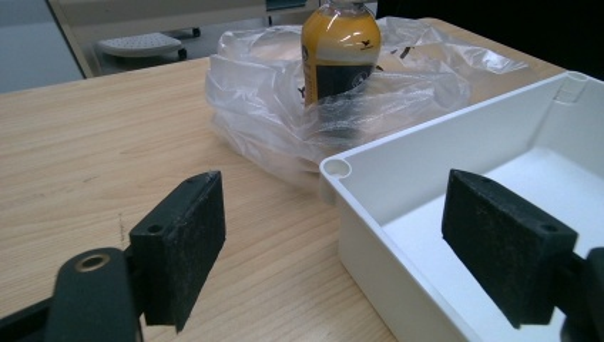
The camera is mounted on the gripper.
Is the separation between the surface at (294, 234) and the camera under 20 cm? no
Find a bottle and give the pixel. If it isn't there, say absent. (341, 52)
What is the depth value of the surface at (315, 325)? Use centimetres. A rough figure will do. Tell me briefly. Seen from the camera, the surface at (315, 325) lies at a depth of 19 cm.
